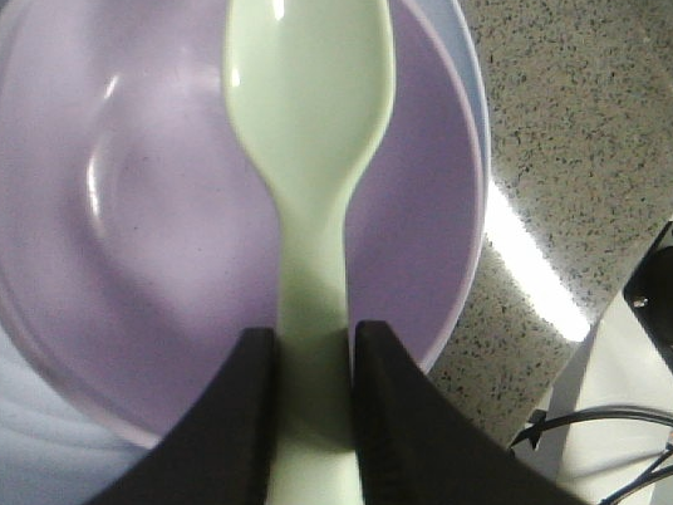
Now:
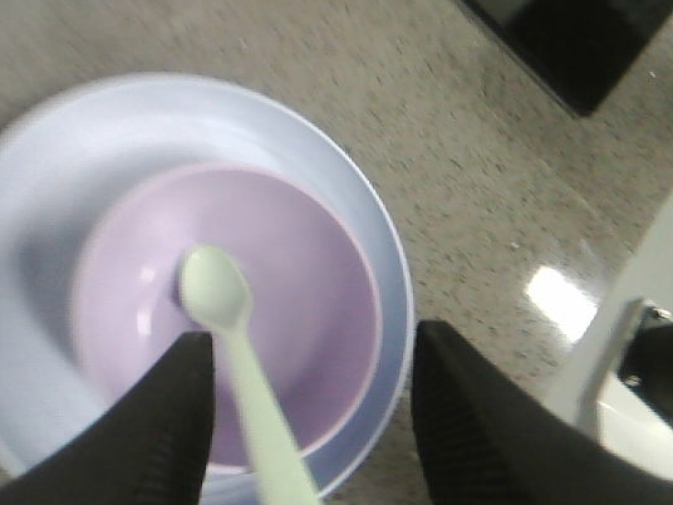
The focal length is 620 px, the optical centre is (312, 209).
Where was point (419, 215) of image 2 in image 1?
[492, 72]
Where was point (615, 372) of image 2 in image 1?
[636, 293]
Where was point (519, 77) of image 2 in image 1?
out of view
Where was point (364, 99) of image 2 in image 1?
out of view
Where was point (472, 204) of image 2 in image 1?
[556, 68]
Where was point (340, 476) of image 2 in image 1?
hidden
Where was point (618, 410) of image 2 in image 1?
[630, 335]
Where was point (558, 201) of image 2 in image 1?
[648, 84]
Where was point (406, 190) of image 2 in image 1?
[481, 32]
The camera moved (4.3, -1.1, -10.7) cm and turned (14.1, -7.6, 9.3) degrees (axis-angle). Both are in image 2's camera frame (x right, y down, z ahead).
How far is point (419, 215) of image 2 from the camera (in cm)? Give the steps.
Same point in image 1: (492, 72)
Lens distortion: small
Without the rotation = (492, 72) rotated by (-14.1, 7.6, -9.3) degrees = (565, 189)
Shift in x = 565 - 419 = 146 px
Pixels from centre = 565 - 312 = 253 px
Depth = (focal length * move right - pixels from centre * move ahead) / shift = (620 * 4.3 - 253 * (-10.7)) / 146 = (2666 - (-2707.1)) / 146 = 5373.1 / 146 = 36.8 cm
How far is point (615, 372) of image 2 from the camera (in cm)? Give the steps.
Same point in image 1: (636, 293)
Lens distortion: small
Without the rotation = (636, 293) rotated by (-14.1, 7.6, -9.3) degrees = (798, 401)
Shift in x = 798 - 615 = 183 px
Pixels from centre = 798 - 312 = 486 px
Depth = (focal length * move right - pixels from centre * move ahead) / shift = (620 * 4.3 - 486 * (-10.7)) / 183 = (2666 - (-5200.2)) / 183 = 7866.2 / 183 = 43.0 cm
